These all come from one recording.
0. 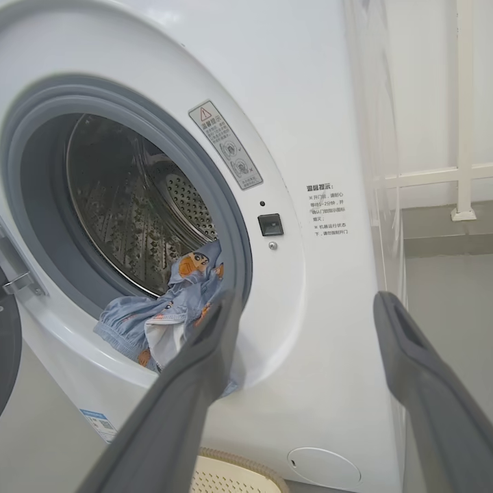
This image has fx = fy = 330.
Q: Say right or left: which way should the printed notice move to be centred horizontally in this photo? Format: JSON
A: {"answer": "left"}
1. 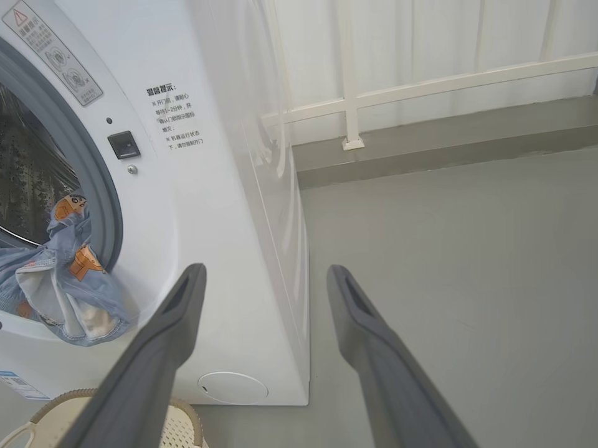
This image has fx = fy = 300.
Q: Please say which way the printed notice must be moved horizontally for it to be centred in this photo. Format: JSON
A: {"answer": "right"}
